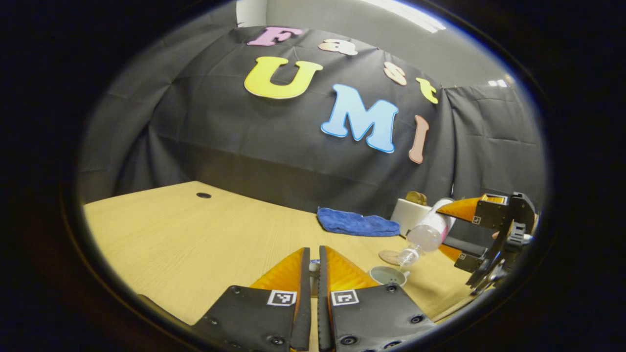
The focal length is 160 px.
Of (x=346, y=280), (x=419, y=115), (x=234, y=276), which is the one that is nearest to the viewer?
(x=346, y=280)

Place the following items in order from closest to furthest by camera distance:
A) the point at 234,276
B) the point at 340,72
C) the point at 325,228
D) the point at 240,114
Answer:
the point at 234,276
the point at 325,228
the point at 240,114
the point at 340,72

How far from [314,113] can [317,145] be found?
0.175 meters

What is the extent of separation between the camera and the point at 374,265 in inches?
11.30

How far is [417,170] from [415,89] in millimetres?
692

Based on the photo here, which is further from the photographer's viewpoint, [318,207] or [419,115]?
[419,115]

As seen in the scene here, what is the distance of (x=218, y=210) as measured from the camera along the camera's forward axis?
0.388 m

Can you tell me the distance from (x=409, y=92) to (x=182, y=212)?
51.93 inches

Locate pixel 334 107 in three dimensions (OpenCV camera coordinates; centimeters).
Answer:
(11.4, -39.6, 66.0)

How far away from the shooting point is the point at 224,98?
56.0 centimetres

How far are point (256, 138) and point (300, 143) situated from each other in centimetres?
19.1

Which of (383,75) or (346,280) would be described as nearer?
(346,280)

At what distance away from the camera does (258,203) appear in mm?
594

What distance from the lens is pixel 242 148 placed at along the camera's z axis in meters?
0.608

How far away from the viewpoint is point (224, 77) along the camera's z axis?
54.3cm

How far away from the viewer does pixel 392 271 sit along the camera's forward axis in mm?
174

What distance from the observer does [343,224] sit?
0.495 meters

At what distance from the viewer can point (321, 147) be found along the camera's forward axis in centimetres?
65.7

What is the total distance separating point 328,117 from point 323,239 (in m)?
0.573

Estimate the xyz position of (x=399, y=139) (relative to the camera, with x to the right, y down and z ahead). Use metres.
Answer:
(0.486, -0.257, 0.721)

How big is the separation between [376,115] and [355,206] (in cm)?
53.4

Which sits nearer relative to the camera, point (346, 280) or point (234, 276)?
point (346, 280)

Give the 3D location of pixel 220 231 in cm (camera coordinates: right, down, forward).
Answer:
(-19.4, 12.4, 28.2)
